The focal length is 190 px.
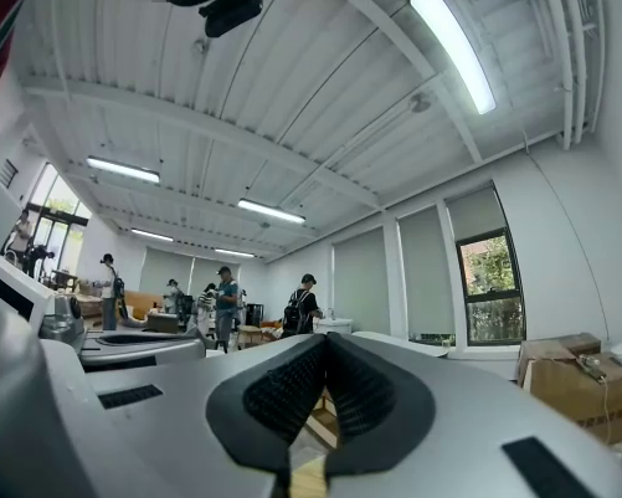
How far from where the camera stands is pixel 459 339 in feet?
6.86

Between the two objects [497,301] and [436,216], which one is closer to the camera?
[497,301]

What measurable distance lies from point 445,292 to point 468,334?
737 millimetres

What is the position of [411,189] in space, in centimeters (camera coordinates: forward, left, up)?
(279.7, -167.4, 99.7)

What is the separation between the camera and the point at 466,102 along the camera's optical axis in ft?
4.32

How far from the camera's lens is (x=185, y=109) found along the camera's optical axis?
1657 mm

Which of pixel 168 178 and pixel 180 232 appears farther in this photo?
pixel 180 232

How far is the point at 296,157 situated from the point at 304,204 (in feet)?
4.74

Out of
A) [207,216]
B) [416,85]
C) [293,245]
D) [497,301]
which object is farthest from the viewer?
[293,245]

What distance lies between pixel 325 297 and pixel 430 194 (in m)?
3.24

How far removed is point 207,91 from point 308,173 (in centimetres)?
160.7

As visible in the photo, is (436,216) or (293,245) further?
(293,245)

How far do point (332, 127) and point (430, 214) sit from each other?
214.9 centimetres

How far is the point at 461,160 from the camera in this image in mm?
2108

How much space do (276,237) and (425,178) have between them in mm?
4302

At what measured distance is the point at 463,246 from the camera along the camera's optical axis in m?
2.35

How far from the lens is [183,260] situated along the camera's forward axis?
18.719ft

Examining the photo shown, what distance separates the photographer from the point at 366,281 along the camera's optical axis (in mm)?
3717

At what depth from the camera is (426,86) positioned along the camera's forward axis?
1167 mm

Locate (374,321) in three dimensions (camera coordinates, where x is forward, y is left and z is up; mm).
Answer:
(3428, -1214, -1417)

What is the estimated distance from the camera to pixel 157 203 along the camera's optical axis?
383.4 cm

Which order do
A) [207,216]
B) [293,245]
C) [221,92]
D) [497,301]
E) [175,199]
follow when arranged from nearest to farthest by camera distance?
[221,92] → [497,301] → [175,199] → [207,216] → [293,245]

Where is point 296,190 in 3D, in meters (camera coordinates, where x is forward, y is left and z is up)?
(3.024, 0.253, 0.961)
